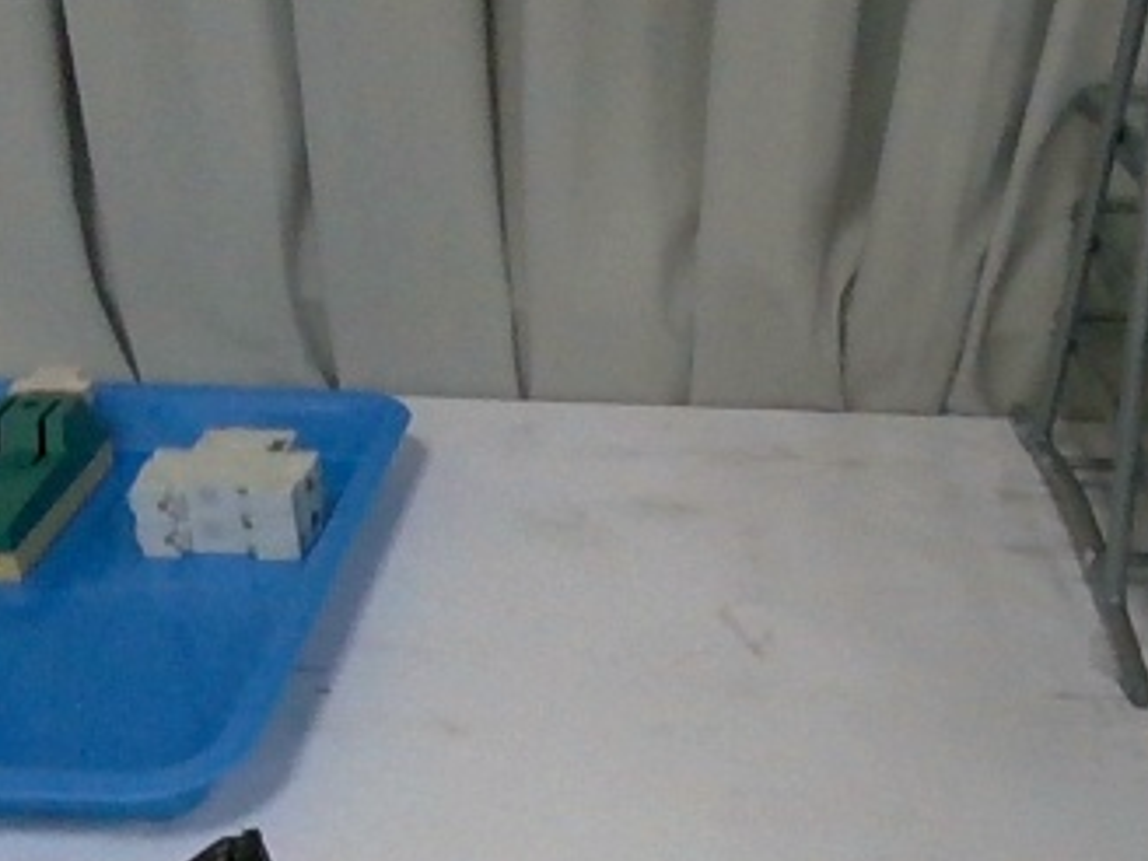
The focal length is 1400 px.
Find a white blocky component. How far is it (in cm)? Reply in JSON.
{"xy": [243, 491], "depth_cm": 62.7}
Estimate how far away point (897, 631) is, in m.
0.609
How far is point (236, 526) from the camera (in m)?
0.635
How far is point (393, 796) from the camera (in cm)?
50.6
